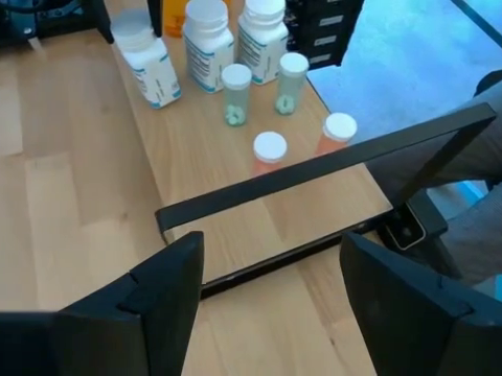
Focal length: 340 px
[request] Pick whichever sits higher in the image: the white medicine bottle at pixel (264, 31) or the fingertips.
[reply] In the image, the white medicine bottle at pixel (264, 31) appears higher than the fingertips.
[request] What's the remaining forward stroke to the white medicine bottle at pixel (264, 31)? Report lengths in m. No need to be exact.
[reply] About 0.26 m.
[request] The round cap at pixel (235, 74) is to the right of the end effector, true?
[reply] No
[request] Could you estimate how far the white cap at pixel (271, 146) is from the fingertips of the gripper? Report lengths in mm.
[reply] About 165 mm from the white cap at pixel (271, 146).
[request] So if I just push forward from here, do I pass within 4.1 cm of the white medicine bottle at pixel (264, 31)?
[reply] No
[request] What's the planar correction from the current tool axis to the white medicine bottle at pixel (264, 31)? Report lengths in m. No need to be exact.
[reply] The sideways and vertical offset from the gripper's axis to the white medicine bottle at pixel (264, 31) is 0.01 m to the right and 0.09 m up.
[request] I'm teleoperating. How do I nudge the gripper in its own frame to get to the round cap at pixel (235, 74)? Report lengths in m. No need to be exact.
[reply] Measured from the fingertips in the gripper's frame, the round cap at pixel (235, 74) lies 0.02 m to the left, 0.05 m up and 0.22 m forward.
